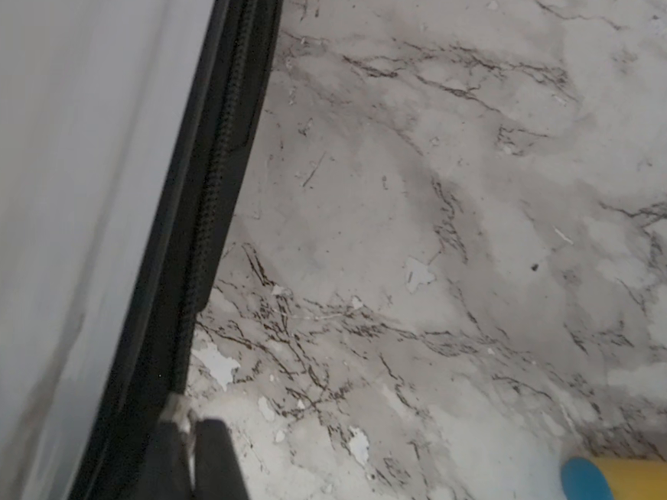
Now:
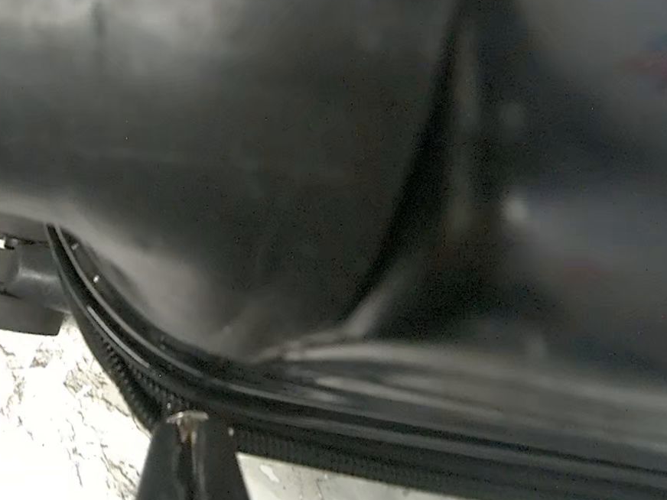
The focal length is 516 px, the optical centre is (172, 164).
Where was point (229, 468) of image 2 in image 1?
on the gripper
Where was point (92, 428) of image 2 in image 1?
out of view
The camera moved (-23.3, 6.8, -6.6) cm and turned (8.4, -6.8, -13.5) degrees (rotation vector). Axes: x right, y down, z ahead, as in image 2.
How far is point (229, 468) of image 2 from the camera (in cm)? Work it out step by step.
Same point in image 1: it moves with the camera, so can't triangulate
Depth: about 8.1 cm
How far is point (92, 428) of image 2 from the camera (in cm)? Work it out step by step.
Same point in image 1: out of view, so can't triangulate
Depth: about 24.6 cm
